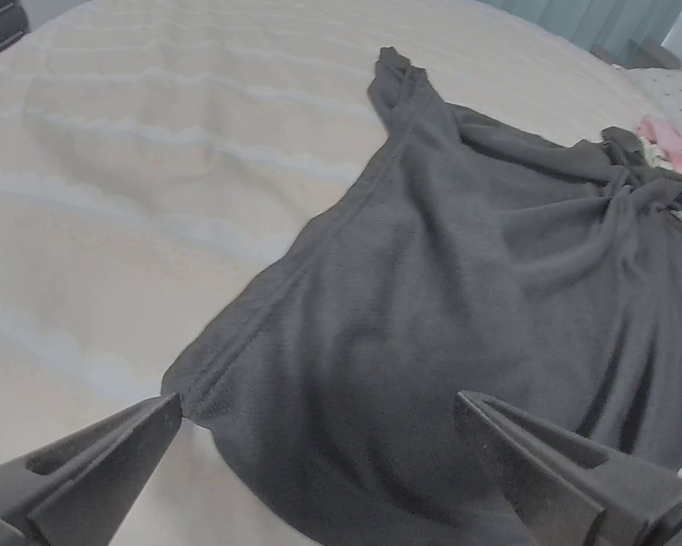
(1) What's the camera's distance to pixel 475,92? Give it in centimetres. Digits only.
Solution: 29.1
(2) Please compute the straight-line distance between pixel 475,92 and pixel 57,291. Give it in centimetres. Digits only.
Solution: 40.5
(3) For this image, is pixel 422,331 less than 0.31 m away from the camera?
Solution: Yep.
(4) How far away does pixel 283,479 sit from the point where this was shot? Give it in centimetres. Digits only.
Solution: 9.5
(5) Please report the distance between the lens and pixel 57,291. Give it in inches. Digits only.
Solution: 4.3
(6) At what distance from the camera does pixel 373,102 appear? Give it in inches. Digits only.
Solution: 8.9
